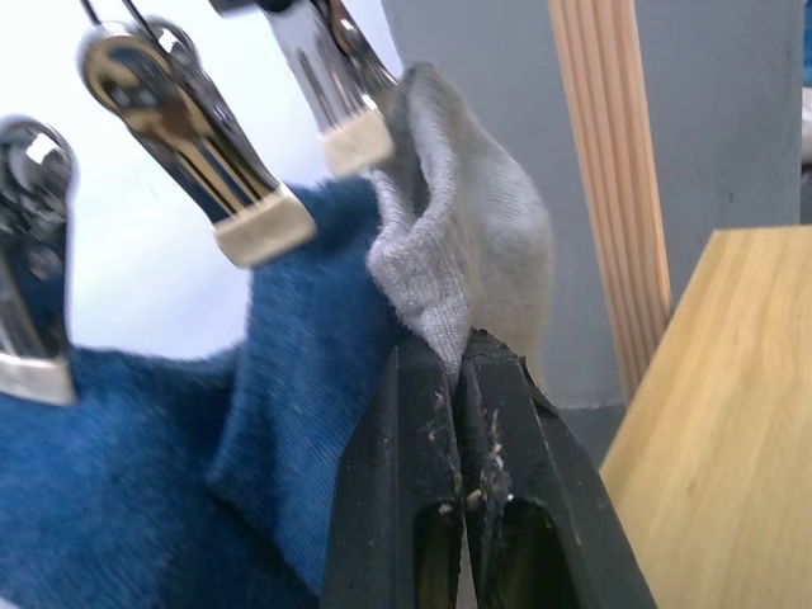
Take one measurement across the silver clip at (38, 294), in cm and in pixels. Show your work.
Actual size ≈ 4.6 cm
Edge pixels: (38, 122), (38, 400)
Size in pixels = 400 - 122 = 278 px
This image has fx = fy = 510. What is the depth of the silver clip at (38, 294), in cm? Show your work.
Depth = focal length · actual size / size in pixels = 510 · 4.6 / 278 = 8.4 cm
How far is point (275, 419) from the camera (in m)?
0.087
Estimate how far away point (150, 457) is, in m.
0.081
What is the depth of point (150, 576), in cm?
7.5
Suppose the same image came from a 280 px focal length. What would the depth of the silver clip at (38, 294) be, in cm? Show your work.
Depth = focal length · actual size / size in pixels = 280 · 4.6 / 278 = 4.6 cm
